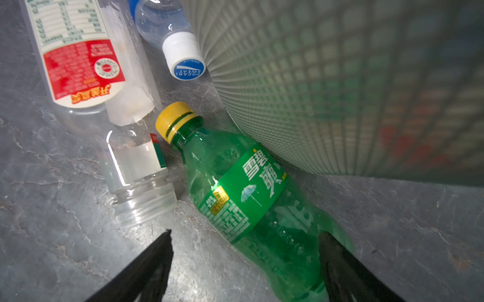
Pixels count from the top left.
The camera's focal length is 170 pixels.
Centering the claw on the white bottle at pixel (163, 26) means moving it 2.7 inches left and 4.2 inches up.
Looking down the gripper's axis, the fingertips are behind the green bottle at pixel (247, 196) by 0.5 inches.
In the left-right direction, the green bottle at pixel (247, 196) is displaced from the claw by 0.1 inches left.
Along the tool axis, the white bottle at pixel (163, 26) sits beyond the tool tip by 3.8 inches.
